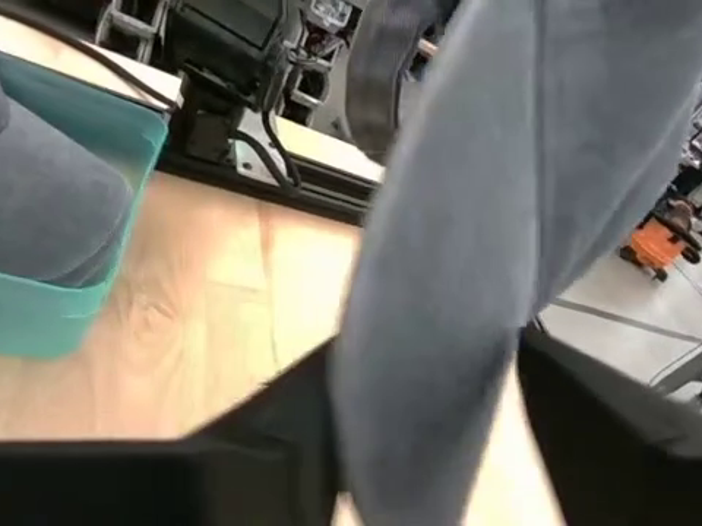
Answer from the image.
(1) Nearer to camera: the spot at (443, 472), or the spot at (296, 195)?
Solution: The spot at (443, 472)
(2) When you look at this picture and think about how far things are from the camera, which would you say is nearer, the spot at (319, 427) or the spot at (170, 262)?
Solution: The spot at (319, 427)
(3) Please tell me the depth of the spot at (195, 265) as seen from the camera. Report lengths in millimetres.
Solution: 364 millimeters
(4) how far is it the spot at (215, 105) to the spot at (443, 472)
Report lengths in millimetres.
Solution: 384 millimeters
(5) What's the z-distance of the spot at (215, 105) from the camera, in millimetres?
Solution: 406 millimeters
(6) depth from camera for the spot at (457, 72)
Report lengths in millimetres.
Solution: 71 millimeters
